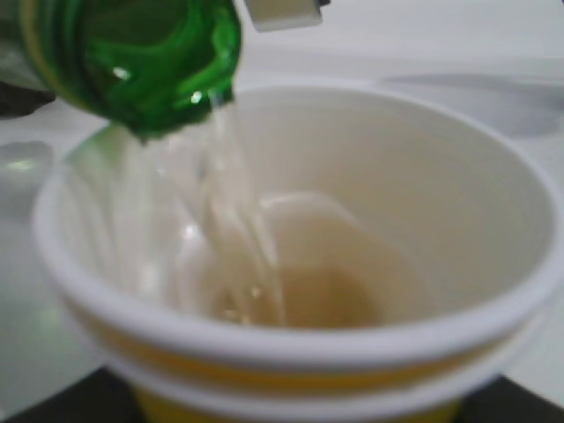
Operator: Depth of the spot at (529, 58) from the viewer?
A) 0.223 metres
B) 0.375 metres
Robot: B)
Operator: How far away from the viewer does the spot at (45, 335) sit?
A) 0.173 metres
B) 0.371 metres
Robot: A)
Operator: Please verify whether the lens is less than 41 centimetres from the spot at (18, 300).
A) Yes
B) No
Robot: A)
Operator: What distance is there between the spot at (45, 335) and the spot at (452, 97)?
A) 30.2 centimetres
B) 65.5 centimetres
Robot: A)
